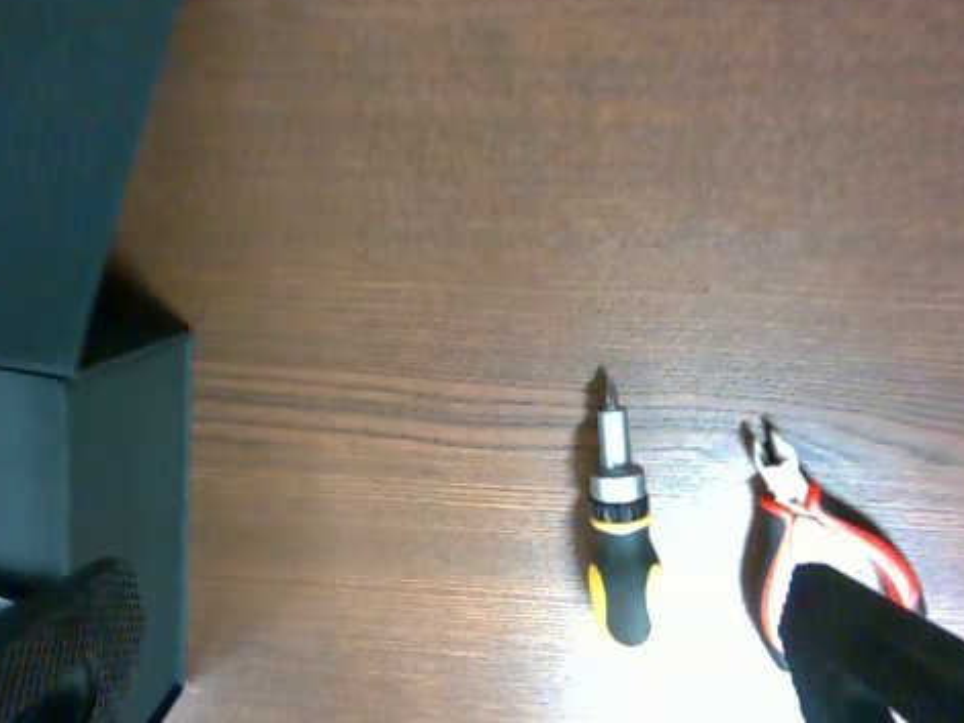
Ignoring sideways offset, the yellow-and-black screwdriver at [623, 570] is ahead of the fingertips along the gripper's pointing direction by 13.5 centimetres.
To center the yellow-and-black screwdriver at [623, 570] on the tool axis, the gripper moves 6.4 centimetres to the right and 11.9 centimetres down.
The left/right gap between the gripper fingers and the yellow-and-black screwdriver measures 6.4 centimetres to the right.
